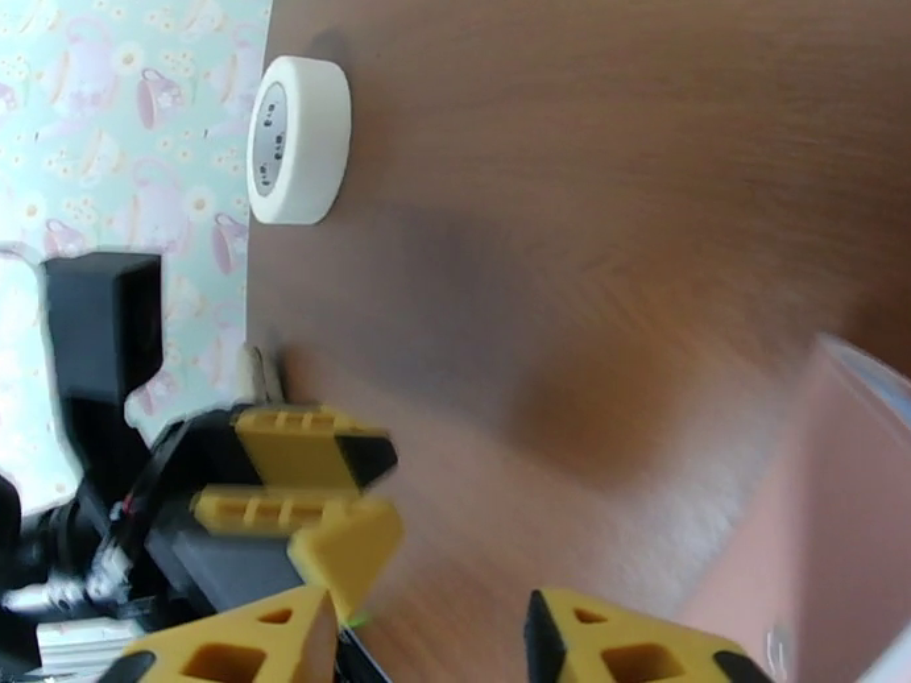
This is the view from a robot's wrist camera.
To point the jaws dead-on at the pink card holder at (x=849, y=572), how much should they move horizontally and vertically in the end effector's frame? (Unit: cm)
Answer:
10.6 centimetres right, 2.6 centimetres down.
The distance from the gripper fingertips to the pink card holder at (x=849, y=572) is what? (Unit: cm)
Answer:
10.9 centimetres.
